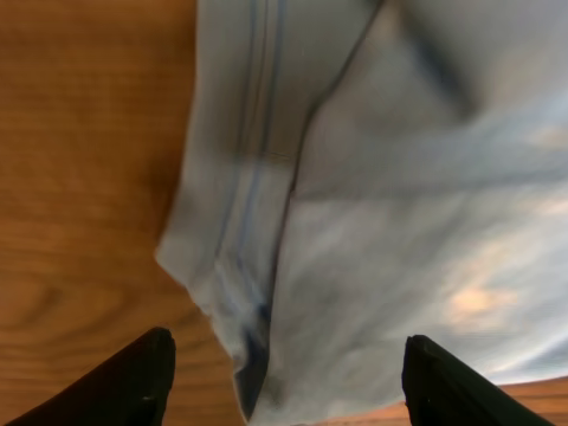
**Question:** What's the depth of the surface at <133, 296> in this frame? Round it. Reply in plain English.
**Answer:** That's 14 cm.

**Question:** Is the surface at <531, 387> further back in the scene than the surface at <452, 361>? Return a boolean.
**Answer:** true

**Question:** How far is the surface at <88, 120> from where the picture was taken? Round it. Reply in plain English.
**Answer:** 12 cm, roughly.

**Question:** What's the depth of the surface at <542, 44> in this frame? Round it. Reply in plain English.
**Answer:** Estimated at 10 cm.

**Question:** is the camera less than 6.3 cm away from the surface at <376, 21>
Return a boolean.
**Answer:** false

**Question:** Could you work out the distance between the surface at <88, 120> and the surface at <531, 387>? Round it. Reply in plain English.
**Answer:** I get 18 cm.

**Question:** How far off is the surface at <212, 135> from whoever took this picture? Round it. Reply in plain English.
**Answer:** Somewhere near 12 cm.

